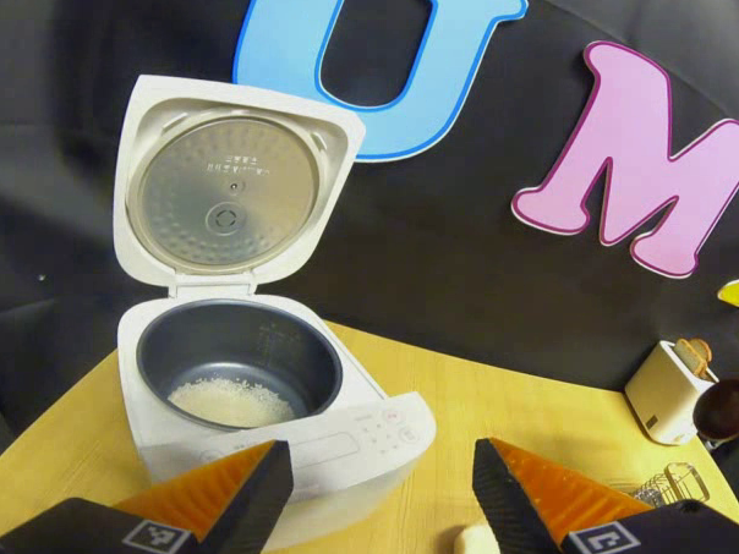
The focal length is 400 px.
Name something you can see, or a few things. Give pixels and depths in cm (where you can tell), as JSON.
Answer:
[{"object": "toaster", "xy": [666, 388], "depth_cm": 57.4}, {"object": "wooden spoon", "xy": [729, 406]}]

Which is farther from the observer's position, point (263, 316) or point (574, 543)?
point (263, 316)

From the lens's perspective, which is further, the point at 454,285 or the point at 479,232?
the point at 454,285

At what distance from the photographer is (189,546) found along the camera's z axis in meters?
0.063

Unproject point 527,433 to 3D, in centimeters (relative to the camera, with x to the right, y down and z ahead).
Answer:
(25.3, 28.8, 55.0)

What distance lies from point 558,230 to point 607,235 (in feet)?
0.253

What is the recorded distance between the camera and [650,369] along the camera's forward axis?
63.8cm

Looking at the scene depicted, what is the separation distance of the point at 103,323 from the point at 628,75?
0.959 m

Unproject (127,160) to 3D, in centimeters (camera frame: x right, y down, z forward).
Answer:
(-21.0, -11.3, 28.0)

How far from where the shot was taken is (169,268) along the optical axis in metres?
0.386

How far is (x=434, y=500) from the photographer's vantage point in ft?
1.297

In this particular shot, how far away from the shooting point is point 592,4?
28.9cm

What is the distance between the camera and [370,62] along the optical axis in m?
0.384

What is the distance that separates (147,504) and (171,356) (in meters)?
0.339

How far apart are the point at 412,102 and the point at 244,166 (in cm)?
20.9

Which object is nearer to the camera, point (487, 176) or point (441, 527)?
point (441, 527)

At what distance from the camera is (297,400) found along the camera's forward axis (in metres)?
0.439

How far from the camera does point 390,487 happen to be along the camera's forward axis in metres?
0.277
